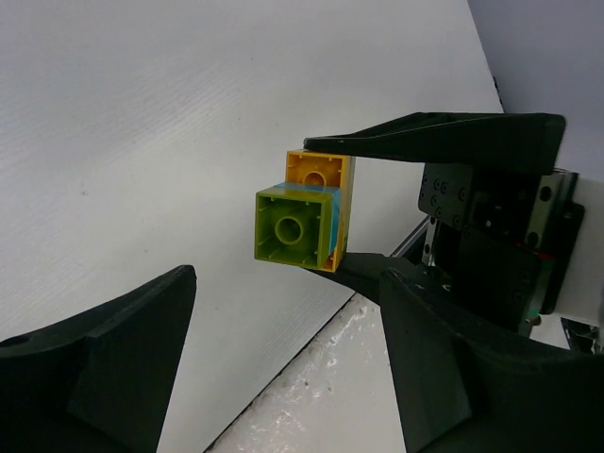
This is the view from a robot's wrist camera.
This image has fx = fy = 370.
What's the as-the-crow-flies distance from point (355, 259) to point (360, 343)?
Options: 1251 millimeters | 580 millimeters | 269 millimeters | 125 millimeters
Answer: 269 millimeters
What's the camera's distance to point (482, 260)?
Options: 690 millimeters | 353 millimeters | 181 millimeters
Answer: 181 millimeters
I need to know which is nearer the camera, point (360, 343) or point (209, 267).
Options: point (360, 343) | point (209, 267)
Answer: point (209, 267)
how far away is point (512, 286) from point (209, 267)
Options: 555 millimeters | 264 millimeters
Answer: 264 millimeters
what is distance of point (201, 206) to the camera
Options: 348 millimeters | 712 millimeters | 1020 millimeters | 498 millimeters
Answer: 348 millimeters
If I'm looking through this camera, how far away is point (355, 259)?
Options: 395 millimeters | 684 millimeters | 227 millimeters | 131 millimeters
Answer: 227 millimeters
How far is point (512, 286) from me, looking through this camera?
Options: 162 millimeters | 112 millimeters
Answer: 162 millimeters
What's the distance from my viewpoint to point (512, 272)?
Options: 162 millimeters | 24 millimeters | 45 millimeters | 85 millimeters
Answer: 162 millimeters
